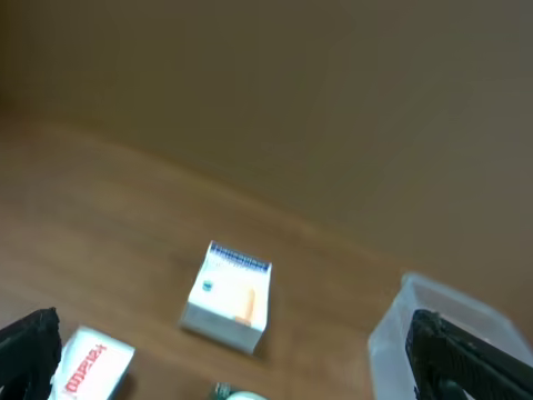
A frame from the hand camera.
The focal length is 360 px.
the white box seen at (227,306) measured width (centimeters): 7.8
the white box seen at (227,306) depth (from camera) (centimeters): 34.7
